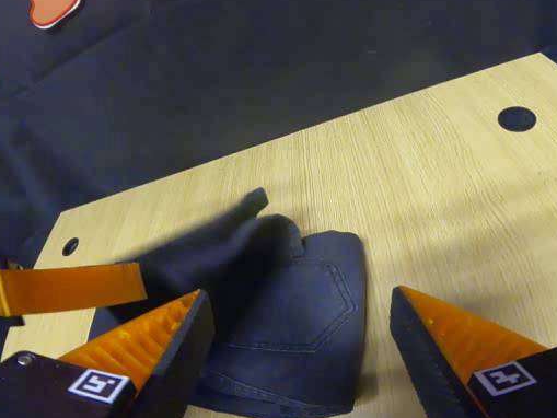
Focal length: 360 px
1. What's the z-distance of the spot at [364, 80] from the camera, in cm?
Maybe 48.0cm.
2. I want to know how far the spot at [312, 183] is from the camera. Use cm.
Its depth is about 46.7cm.
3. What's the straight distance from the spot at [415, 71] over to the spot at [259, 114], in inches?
That's roughly 10.2in.
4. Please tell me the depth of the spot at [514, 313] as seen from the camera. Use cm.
Close to 23.9cm.
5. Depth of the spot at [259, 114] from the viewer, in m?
It's 0.532m away.
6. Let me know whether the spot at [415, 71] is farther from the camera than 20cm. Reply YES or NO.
YES
